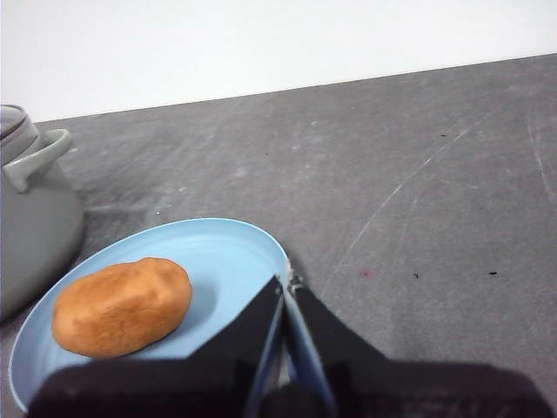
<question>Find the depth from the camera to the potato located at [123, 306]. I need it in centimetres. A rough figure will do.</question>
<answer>25</answer>
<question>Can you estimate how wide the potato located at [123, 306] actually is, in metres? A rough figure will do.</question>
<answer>0.06</answer>
